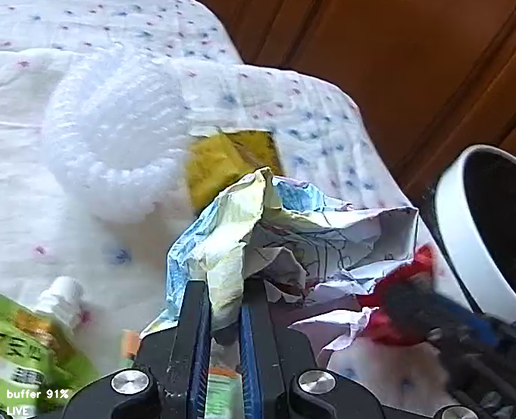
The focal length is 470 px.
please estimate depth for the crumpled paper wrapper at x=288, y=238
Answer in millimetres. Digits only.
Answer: 124
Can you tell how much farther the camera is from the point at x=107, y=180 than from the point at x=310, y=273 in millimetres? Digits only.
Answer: 65
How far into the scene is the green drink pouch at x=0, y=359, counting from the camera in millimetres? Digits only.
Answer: 147
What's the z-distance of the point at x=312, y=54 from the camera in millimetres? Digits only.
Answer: 794
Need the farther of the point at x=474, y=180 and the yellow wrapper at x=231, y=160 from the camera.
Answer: point at x=474, y=180
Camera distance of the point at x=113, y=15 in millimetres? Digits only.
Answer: 441
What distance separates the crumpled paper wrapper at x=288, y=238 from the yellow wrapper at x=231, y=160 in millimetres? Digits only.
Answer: 110
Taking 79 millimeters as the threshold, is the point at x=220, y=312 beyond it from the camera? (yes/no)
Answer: Yes.
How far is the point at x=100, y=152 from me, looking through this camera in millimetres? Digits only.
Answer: 192
